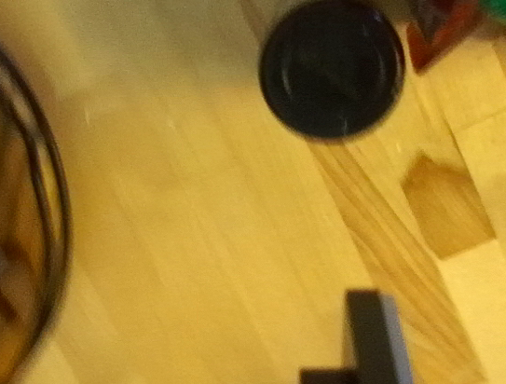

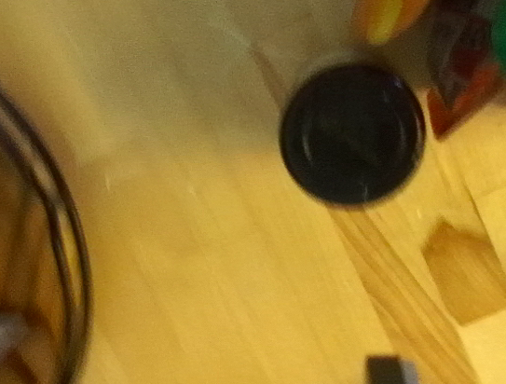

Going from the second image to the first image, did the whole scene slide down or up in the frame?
Up.
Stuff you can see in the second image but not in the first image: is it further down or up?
Up.
